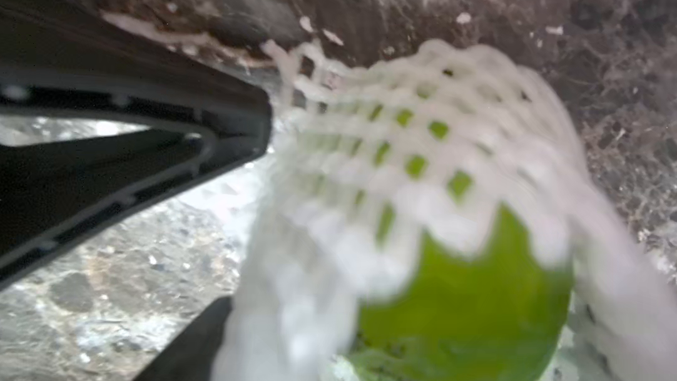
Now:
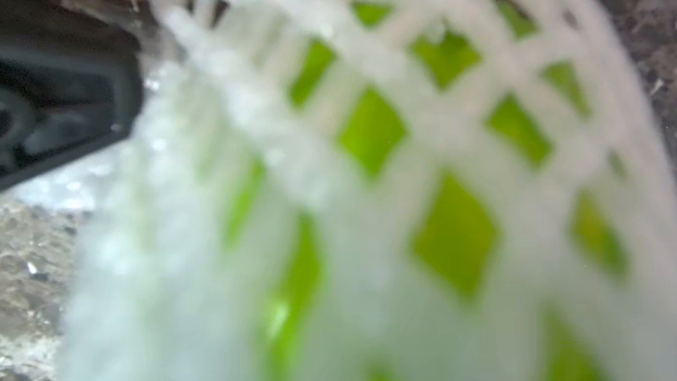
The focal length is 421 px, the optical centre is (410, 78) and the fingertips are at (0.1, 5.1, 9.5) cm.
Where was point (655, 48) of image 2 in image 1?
[618, 106]
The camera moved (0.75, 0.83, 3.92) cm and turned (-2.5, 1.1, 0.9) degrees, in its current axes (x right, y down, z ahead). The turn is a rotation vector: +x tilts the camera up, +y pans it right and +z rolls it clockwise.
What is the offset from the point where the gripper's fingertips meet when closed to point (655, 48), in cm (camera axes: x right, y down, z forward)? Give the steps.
In image 1: (618, 106)
Lens distortion: small
Corrected for the turn = (618, 106) rotated by (2.5, -1.1, -0.9) degrees = (608, 84)
Disparity in x = 608 − 655 = -47 px
Pixels from centre = 608 − 410 = 198 px
Depth = (focal length × move right − pixels from centre × move ahead) / disparity = (421 × 0.75 − 198 × 3.92) / (-47) = (315.75 − 776.16) / (-47) = -460.41 / (-47) = 9.8 cm
Right of the camera = (x − centre x) × depth / focal length = (655 − 410) × 9.8 / 421 = 5.7 cm
Down from the camera = (y − centre y) × depth / focal length = (48 − 78) × 9.8 / 421 = -0.7 cm
From the fingertips = (right, down, depth) − fingertips = (5.7, -0.7, 9.8) − (0.1, 5.1, 9.5) = (5.6, -5.8, 0.3) cm
Between the fingers? no
